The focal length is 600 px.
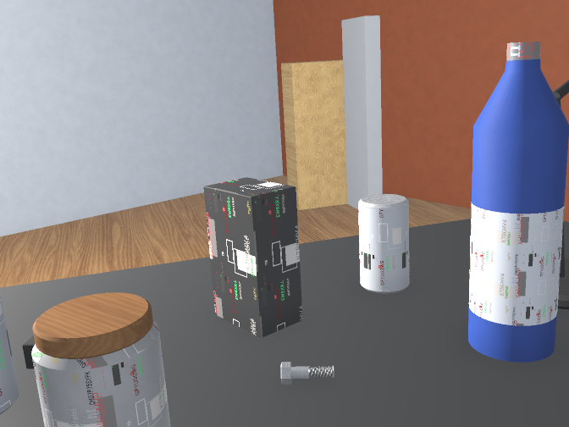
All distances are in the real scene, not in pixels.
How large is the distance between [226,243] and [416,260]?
0.340 meters

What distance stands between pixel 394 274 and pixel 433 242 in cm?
23.1

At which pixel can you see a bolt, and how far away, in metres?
(302, 372), 0.580 metres

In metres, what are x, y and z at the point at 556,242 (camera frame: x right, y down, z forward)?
(0.264, 0.028, 0.574)

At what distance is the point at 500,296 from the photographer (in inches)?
23.11

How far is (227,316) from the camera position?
0.729 m

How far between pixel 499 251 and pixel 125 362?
1.208 feet

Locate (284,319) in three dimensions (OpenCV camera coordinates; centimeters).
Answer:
(0.0, 12.5, 70.0)

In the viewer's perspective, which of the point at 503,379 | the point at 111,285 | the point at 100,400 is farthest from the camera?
the point at 111,285

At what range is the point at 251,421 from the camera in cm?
52.8

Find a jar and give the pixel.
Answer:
[100, 363]

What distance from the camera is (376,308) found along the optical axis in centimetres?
74.2

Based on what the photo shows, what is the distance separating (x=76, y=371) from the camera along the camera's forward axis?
38.6cm

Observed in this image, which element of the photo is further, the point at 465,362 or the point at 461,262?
the point at 461,262

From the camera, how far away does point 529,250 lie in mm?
566

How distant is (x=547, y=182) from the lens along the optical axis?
551 millimetres

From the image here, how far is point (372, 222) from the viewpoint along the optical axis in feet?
2.500

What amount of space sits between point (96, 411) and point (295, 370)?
0.231 meters

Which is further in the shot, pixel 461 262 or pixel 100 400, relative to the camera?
pixel 461 262
